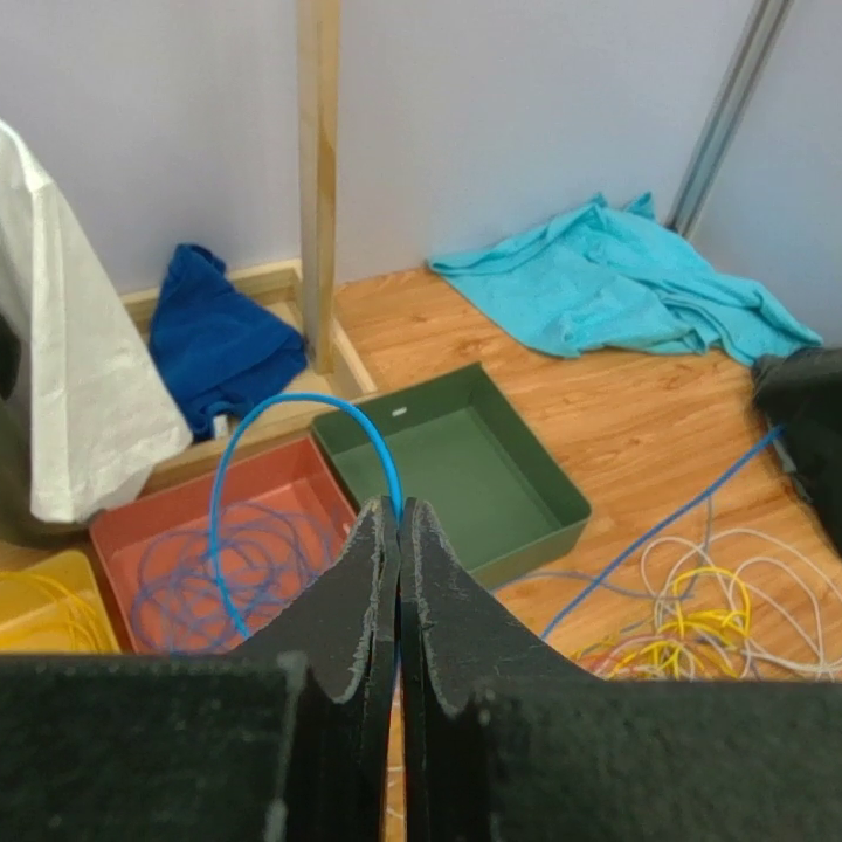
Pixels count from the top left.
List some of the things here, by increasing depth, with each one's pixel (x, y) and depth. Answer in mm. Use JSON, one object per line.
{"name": "red box", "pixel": [287, 504], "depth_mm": 702}
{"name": "green box", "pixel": [505, 506], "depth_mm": 722}
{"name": "dark blue towel", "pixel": [216, 351], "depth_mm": 746}
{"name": "turquoise towel", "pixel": [595, 275], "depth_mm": 916}

